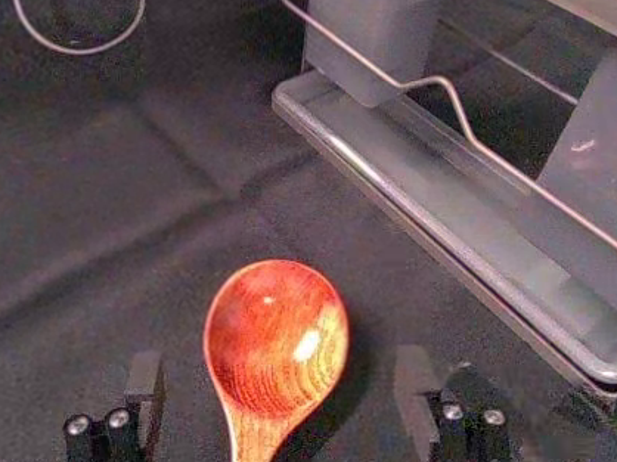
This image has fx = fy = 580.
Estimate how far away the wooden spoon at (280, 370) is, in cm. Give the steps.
True size ≈ 5.5 cm
Opposite edges: (214, 382), (345, 359)
Size in the image = √((345 - 214)² + (382 - 359)²) = 133 px
Distance = focal length × true size / size in the image = 580 × 5.5 / 133 = 24.0 cm
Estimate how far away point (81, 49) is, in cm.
42.6
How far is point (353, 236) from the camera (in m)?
0.31
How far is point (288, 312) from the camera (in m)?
0.26
